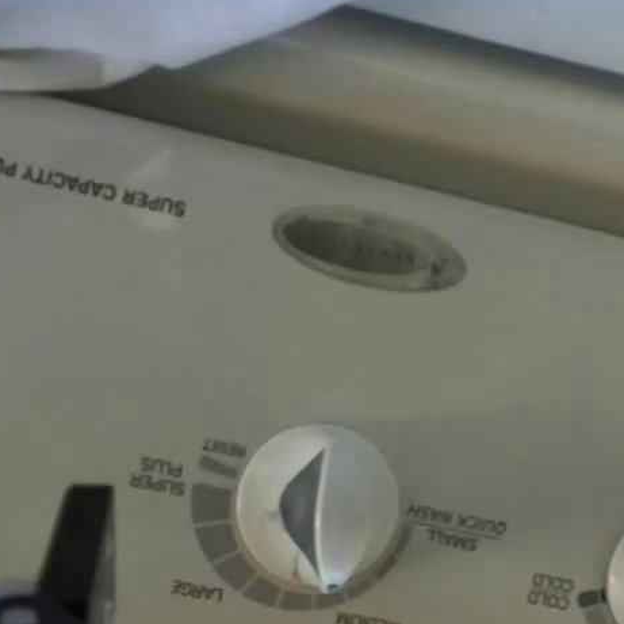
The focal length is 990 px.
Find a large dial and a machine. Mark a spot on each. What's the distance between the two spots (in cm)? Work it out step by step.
Large dial: pixel (317, 489), depth ≈ 22.4 cm
Machine: pixel (394, 293), depth ≈ 24.8 cm
Offset in the image plane ≈ 5.2 cm
Depth offset = 24.8 - 22.4 = 2.4 cm
Distance = √(offset in the image plane² + depth offset²) = √(5.2² + 2.4²) = 5.7 cm
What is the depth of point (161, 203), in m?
0.241
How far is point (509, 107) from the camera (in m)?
0.257
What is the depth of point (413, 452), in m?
0.246
